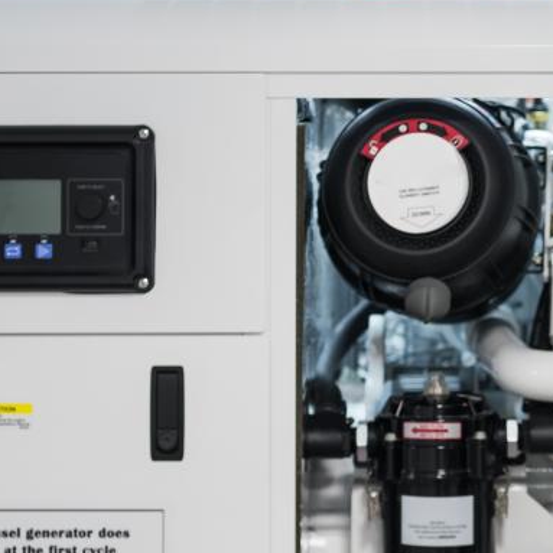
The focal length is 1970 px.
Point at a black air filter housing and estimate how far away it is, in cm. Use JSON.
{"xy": [430, 208], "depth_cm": 203.1}
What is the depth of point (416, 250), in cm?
203.6
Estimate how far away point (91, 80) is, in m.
1.912
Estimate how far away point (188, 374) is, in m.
1.915
